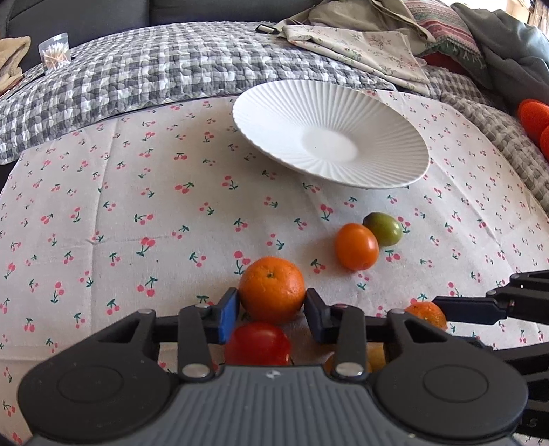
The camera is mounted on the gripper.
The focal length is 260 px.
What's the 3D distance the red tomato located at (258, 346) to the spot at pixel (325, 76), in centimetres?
about 39.5 cm

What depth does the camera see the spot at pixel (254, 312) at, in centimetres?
about 14.4 cm

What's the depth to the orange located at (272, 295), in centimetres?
about 14.1 cm

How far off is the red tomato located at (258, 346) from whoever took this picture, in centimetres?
about 12.7 cm

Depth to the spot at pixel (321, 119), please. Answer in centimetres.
about 30.4 cm

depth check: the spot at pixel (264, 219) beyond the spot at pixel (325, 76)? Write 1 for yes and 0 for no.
0

